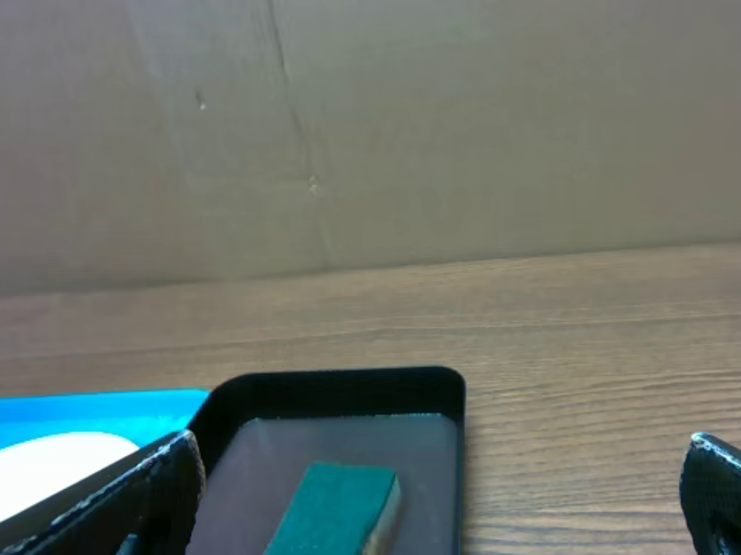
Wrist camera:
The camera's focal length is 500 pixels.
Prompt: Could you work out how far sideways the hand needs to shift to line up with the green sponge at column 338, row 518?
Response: 5.4 centimetres left.

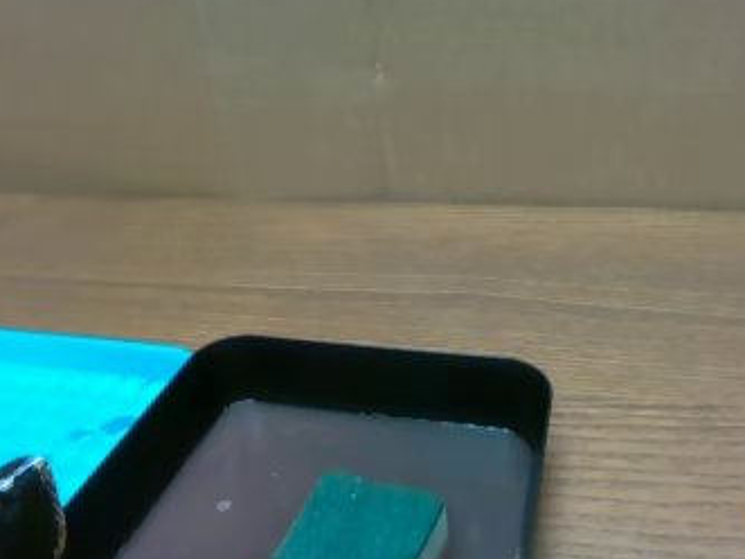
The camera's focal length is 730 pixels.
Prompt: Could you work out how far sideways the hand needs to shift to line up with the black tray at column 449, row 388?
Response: 2.1 centimetres right.

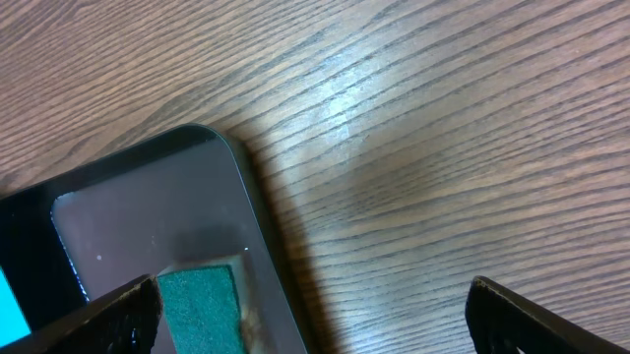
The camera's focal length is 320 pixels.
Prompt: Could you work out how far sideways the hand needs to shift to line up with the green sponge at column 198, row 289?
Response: 7.4 centimetres left.

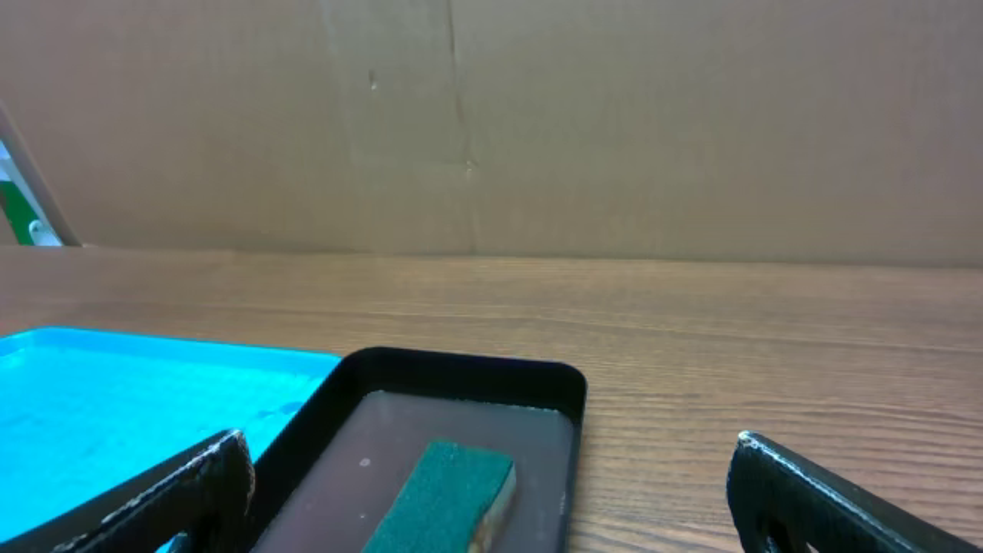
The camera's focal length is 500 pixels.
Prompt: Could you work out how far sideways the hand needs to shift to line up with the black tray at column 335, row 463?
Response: 10.4 centimetres left.

